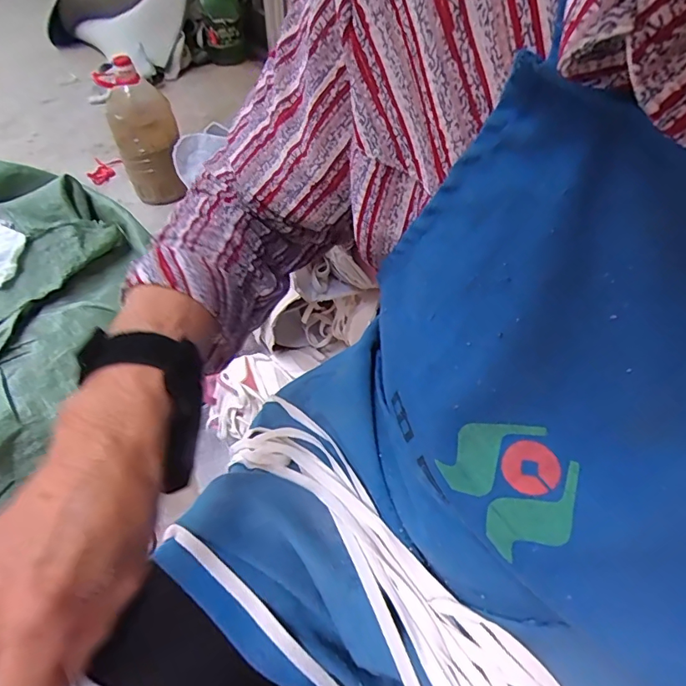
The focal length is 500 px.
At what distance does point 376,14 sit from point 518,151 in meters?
0.09

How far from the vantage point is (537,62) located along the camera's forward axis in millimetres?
160

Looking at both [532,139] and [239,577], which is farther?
[239,577]

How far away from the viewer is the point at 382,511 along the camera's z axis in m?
0.33

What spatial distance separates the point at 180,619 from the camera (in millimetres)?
287

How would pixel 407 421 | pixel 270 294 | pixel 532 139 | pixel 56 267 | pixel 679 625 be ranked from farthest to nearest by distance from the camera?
pixel 56 267 → pixel 270 294 → pixel 407 421 → pixel 679 625 → pixel 532 139

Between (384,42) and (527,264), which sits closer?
(527,264)

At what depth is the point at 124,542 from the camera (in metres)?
0.22

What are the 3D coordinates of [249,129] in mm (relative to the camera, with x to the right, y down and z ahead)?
(-57, -129, 301)

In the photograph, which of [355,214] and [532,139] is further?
[355,214]

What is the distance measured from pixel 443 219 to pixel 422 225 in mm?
15

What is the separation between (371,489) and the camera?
33.6cm

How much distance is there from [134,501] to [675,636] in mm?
242

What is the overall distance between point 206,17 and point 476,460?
2.56 meters

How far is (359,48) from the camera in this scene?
0.22 meters

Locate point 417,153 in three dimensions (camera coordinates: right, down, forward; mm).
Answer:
(35, -88, 231)

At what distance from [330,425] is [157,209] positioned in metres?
1.27

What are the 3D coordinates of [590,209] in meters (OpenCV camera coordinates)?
(0.088, -0.047, 0.176)

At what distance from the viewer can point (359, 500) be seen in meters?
0.33

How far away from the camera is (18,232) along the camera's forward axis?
0.78 metres

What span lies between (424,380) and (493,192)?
0.340ft

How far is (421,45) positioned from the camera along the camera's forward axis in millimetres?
201

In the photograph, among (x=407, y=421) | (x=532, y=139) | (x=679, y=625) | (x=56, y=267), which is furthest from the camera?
(x=56, y=267)
